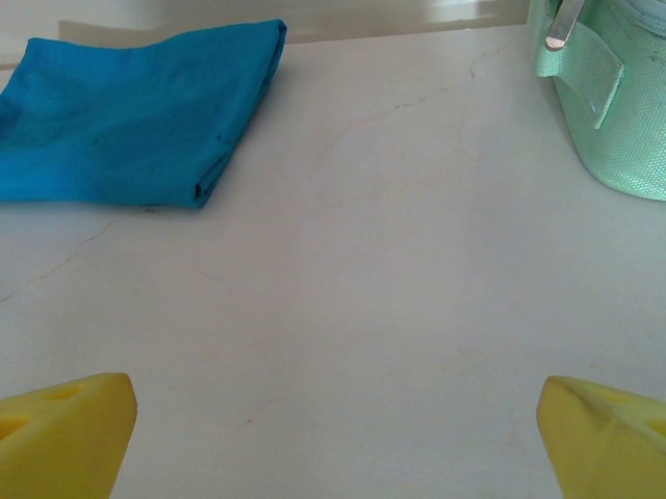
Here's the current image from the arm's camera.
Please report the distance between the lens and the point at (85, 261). ~24.8 centimeters
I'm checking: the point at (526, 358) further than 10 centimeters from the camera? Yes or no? Yes
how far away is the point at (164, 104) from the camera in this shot ~31.3 centimeters
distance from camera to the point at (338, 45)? ~37.9 centimeters
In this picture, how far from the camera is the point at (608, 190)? ~21.4 centimeters
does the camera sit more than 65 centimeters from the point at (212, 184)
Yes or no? No
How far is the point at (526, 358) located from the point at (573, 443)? ~8.9 centimeters
